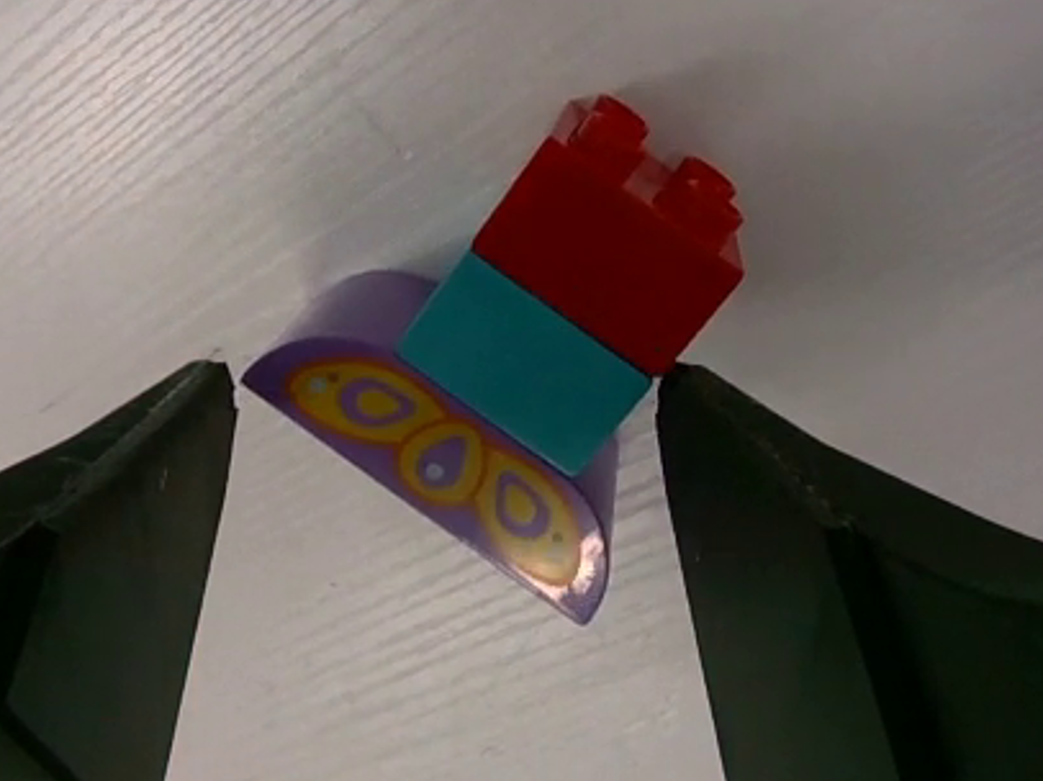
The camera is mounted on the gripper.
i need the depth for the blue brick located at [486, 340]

5 inches

